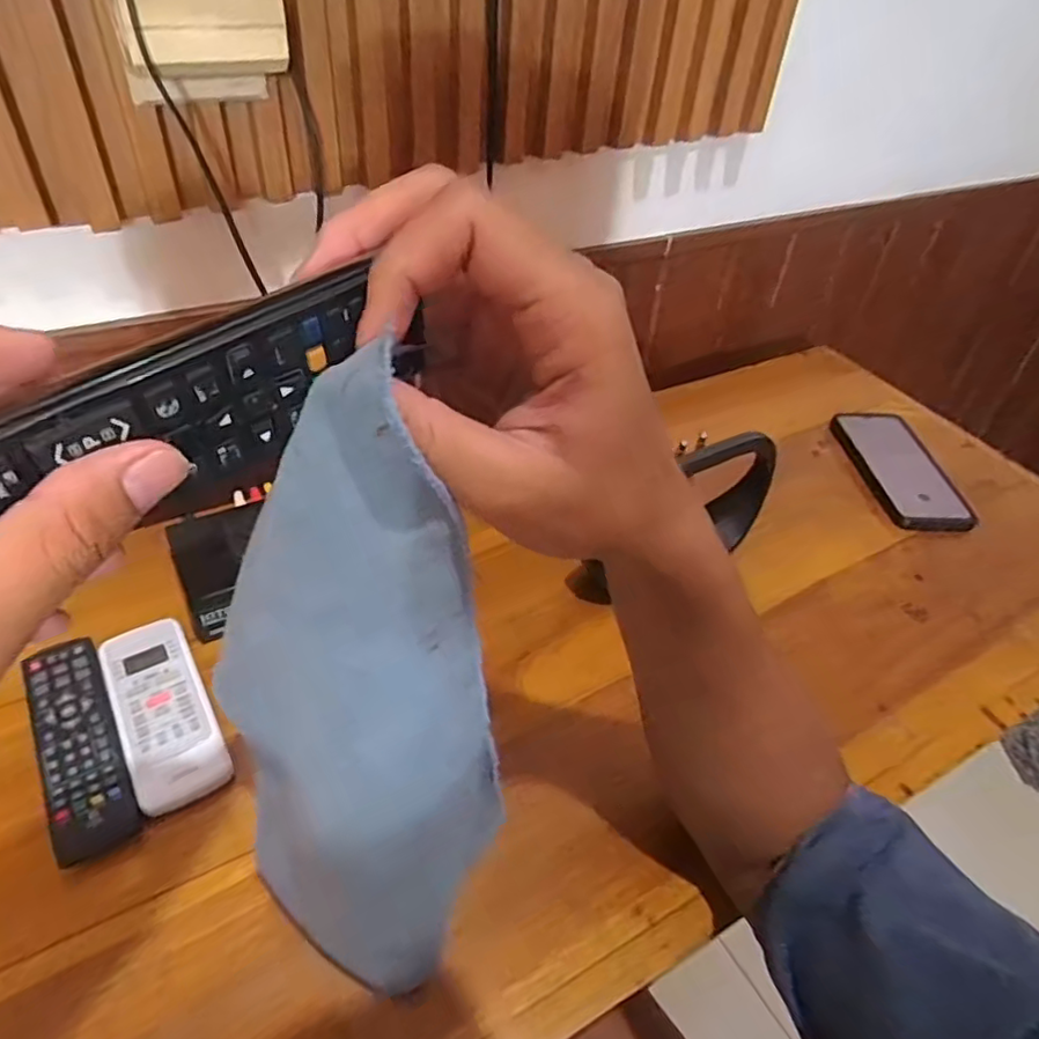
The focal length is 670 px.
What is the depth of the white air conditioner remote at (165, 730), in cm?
43.0
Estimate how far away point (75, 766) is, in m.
0.397
